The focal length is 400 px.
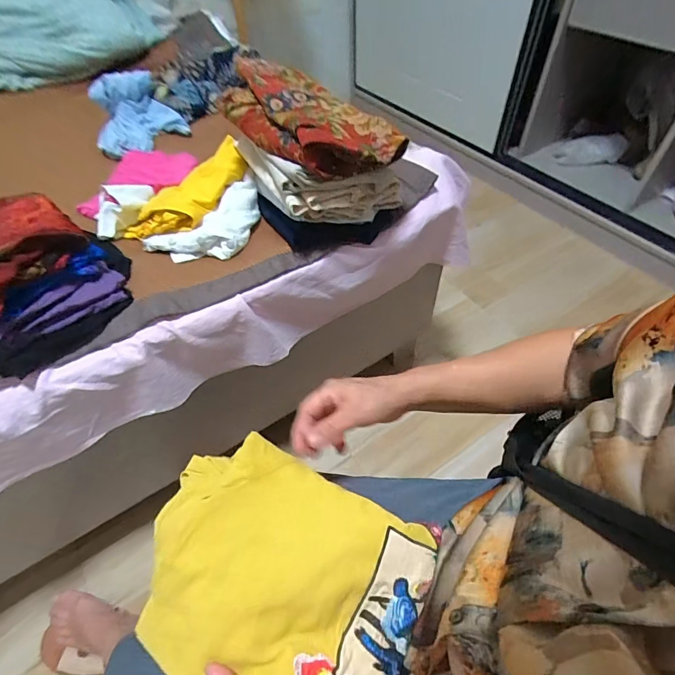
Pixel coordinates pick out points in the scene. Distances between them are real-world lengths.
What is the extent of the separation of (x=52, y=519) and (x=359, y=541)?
116.2 cm

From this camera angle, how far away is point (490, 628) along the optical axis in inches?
11.15

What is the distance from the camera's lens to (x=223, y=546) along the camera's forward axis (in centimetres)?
34.2

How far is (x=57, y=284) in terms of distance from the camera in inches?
20.50

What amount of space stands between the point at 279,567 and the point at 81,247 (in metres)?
0.465

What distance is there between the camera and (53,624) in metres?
0.709

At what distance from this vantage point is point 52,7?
3.690ft

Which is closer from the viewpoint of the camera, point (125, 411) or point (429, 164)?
point (125, 411)

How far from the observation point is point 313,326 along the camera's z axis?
71.7 centimetres

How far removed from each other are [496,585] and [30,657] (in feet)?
2.858

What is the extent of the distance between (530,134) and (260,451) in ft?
5.544

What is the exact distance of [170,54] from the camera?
1207mm

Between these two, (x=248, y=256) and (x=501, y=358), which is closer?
(x=501, y=358)

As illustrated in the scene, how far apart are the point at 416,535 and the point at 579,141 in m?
1.692

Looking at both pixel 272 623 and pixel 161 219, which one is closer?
pixel 272 623

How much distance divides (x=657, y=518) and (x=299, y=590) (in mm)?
263

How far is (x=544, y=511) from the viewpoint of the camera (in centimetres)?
26.7

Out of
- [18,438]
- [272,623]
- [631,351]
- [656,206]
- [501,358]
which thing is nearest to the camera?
[631,351]

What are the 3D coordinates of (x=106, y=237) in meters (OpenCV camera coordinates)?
(-0.382, -0.165, 0.659)

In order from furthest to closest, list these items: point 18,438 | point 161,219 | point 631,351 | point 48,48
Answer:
point 48,48
point 161,219
point 18,438
point 631,351

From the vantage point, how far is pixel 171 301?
0.575 m

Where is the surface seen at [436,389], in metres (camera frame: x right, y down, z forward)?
(0.106, 0.055, 0.425)

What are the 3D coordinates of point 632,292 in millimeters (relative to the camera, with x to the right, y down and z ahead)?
(908, -139, 1230)
